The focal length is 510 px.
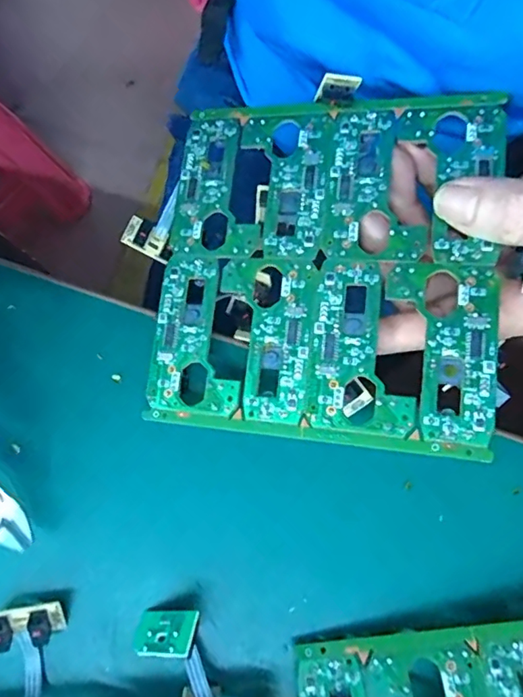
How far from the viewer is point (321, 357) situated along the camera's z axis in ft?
0.660

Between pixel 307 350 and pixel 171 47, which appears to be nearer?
pixel 307 350

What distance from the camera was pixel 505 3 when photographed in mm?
161

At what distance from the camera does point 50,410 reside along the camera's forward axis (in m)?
0.230

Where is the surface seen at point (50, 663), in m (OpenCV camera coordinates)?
(-0.084, 0.125, 0.205)

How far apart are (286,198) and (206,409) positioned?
3.77 inches

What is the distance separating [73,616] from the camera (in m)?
0.209

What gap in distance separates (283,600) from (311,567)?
1.7cm

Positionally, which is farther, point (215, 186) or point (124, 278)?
point (124, 278)

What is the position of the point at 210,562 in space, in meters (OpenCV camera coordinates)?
(-0.022, 0.090, 0.218)

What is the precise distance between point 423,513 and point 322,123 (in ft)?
0.567

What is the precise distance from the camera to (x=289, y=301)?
0.208 meters

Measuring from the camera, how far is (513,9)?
0.531ft

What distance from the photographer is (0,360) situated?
231mm

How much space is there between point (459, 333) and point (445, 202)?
4.9cm

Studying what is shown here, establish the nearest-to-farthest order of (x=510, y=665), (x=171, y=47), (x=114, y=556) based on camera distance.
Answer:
(x=510, y=665), (x=114, y=556), (x=171, y=47)

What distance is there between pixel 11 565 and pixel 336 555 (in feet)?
0.444

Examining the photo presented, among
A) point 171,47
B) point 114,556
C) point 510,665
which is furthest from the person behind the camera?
point 171,47

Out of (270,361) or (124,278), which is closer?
(270,361)

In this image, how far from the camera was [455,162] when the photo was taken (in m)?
0.203

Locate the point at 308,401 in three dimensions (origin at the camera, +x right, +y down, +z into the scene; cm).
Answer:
(1.8, 2.0, 20.0)

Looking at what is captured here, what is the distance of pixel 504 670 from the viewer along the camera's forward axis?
18.9 cm

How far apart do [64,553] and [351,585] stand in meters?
0.120
